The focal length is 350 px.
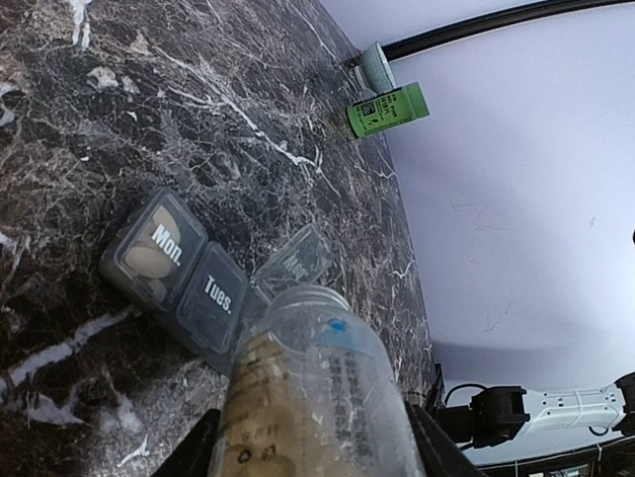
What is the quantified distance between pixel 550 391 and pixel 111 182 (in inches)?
32.83

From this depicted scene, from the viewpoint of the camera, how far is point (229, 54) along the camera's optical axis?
216mm

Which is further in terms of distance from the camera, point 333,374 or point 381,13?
point 381,13

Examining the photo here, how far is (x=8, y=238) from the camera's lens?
7.6 cm

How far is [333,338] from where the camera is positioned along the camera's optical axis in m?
0.089

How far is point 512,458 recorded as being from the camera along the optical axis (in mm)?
597

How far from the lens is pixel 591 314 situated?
0.558 metres

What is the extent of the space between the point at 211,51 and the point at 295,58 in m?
0.159

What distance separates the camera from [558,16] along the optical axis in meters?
0.573

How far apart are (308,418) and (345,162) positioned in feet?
1.156

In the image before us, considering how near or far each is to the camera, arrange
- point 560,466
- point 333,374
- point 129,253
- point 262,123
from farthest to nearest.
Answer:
point 560,466 → point 262,123 → point 129,253 → point 333,374

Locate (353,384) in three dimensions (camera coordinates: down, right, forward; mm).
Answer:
(33, 9, 75)

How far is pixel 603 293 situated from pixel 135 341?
31.41 inches

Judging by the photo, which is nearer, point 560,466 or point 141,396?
point 141,396

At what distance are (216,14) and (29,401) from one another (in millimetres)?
256

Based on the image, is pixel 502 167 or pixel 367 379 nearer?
pixel 367 379

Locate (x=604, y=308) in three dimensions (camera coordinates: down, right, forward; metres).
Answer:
(0.144, 0.601, 0.546)

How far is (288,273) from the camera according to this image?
0.163 meters

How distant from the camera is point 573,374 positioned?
0.568 m

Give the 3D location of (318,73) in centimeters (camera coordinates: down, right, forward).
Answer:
(-20.0, 0.2, 39.1)

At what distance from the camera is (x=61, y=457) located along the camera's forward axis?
71mm

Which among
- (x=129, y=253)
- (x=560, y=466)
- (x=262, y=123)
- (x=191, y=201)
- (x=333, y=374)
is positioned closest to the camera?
(x=333, y=374)
